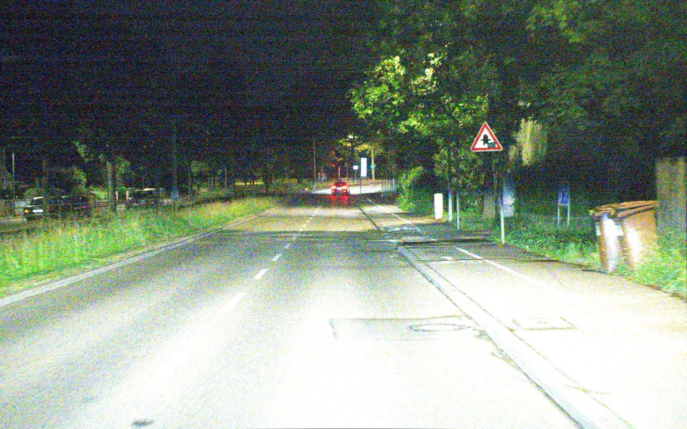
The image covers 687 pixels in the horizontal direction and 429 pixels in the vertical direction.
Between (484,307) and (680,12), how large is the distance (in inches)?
403

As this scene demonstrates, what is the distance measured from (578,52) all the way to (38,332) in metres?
13.6

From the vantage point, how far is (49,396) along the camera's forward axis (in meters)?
9.27

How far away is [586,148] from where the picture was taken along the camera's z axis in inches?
1971

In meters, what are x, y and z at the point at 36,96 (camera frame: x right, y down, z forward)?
(-15.33, -5.67, 61.63)

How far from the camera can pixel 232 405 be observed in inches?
348

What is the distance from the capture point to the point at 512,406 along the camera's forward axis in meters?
8.87

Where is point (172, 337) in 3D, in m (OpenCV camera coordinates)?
(-1.81, 1.36, 13.14)

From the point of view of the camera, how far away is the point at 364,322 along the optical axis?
48.5 feet

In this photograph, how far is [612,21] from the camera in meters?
22.6

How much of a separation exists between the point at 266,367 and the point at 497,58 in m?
16.4

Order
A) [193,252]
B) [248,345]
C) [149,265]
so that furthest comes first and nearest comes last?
[193,252] > [149,265] > [248,345]

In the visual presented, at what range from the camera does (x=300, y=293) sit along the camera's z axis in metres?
19.0

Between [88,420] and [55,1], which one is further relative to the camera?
[55,1]

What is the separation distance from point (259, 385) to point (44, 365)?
2.28 m

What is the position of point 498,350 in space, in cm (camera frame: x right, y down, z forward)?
(154, 136, 1200)

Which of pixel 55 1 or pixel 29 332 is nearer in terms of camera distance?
pixel 29 332

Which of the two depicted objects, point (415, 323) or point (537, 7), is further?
point (537, 7)

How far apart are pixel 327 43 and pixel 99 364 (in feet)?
117

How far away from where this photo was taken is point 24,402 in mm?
9039

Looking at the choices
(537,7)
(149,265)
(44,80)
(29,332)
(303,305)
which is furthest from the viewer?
(44,80)

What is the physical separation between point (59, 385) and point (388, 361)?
3.12m

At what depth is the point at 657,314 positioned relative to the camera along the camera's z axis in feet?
45.5
